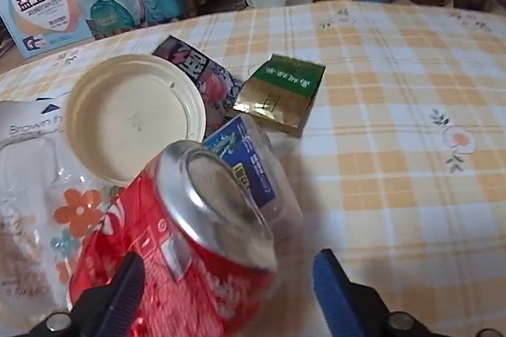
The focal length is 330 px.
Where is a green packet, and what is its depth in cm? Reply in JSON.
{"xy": [278, 93], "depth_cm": 26.5}
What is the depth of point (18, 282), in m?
0.16
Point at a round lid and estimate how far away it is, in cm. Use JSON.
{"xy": [129, 107], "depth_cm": 21.6}
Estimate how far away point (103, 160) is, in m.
0.20
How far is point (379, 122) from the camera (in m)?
0.24
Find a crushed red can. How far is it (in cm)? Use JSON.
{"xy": [201, 236], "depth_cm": 10.3}
